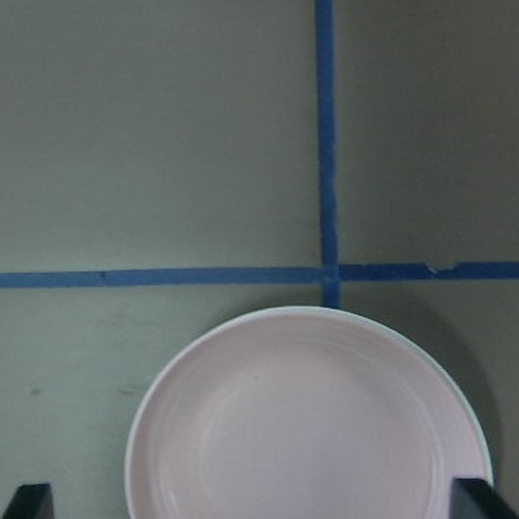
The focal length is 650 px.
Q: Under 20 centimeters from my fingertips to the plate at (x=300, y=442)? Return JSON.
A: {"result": false}
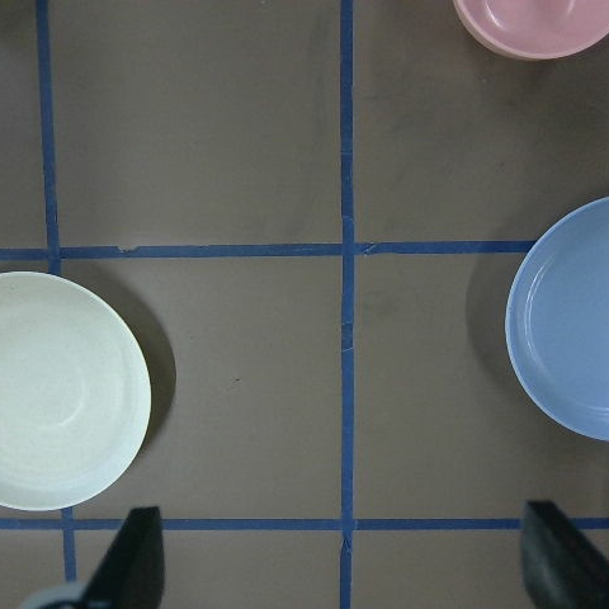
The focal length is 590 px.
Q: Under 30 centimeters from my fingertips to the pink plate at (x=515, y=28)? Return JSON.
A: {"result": false}
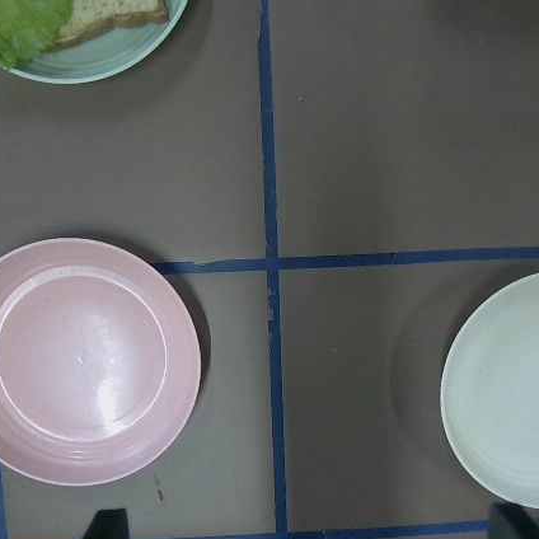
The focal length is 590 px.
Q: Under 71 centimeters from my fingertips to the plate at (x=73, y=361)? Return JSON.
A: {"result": true}
